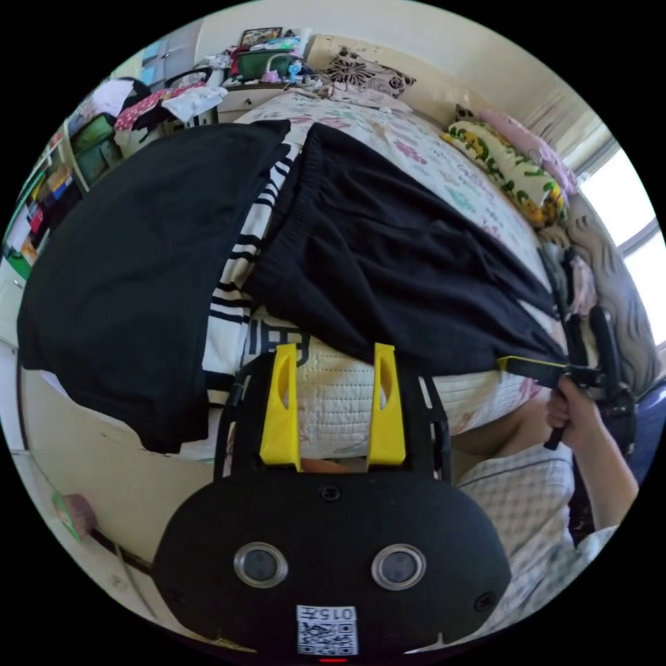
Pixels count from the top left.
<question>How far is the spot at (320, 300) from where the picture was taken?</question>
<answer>0.210 m</answer>
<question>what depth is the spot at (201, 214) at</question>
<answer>0.141 m</answer>
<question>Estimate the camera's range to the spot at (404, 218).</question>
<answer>0.301 m</answer>
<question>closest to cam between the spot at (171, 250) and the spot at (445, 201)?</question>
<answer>The spot at (171, 250)</answer>
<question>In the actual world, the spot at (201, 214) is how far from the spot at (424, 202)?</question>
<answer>0.402 m</answer>
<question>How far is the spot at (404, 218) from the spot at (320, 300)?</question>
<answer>0.243 m</answer>
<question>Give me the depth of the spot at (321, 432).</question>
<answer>0.210 m</answer>
